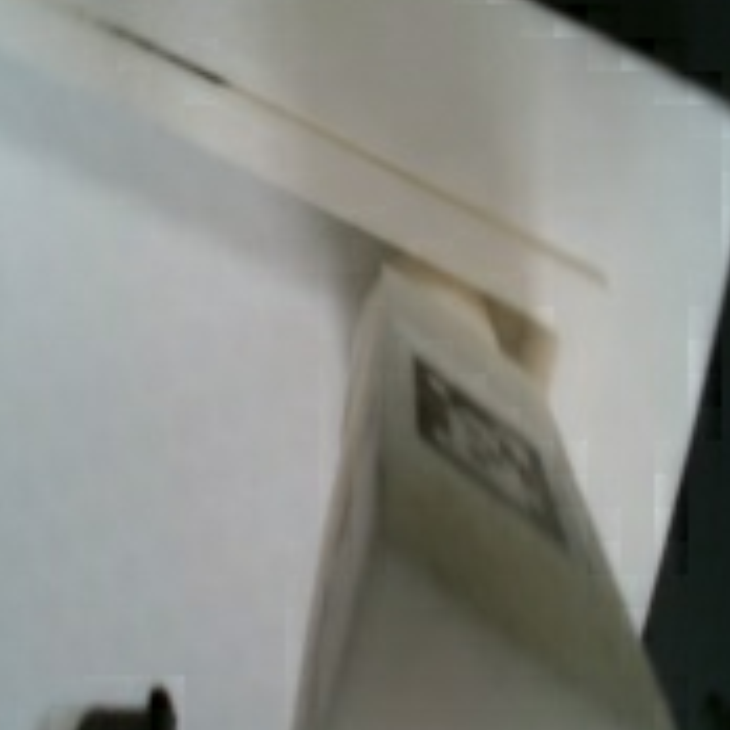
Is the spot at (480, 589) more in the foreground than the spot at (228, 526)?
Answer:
yes
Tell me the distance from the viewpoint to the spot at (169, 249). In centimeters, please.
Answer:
~14.2 cm
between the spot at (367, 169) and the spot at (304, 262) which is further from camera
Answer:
the spot at (304, 262)
